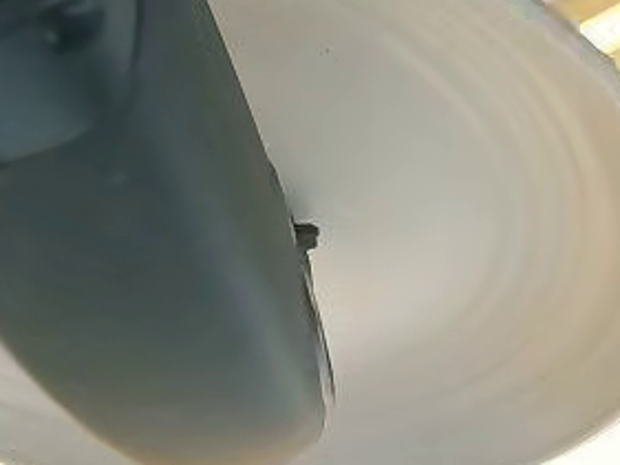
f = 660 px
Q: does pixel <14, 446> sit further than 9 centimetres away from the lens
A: yes
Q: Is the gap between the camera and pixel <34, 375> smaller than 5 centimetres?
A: no
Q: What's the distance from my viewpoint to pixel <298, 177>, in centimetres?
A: roughly 15.4 centimetres
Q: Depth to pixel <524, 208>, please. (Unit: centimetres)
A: roughly 14.6 centimetres
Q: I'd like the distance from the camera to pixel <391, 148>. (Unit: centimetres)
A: roughly 14.6 centimetres
